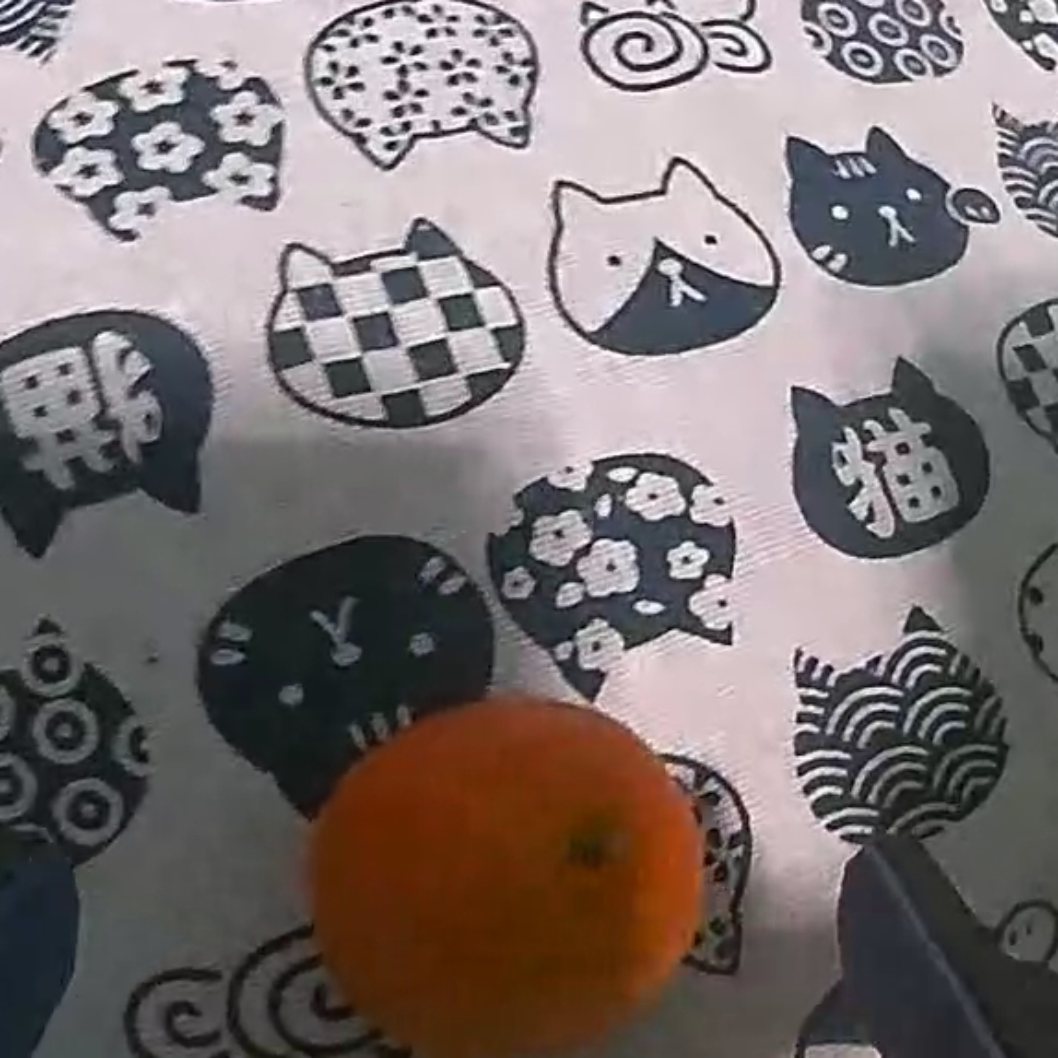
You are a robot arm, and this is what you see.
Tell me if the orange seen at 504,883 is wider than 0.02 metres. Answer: Yep.
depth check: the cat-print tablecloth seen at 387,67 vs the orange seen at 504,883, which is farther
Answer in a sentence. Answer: Between the cat-print tablecloth seen at 387,67 and the orange seen at 504,883, the greater distance from the camera belongs to the cat-print tablecloth.
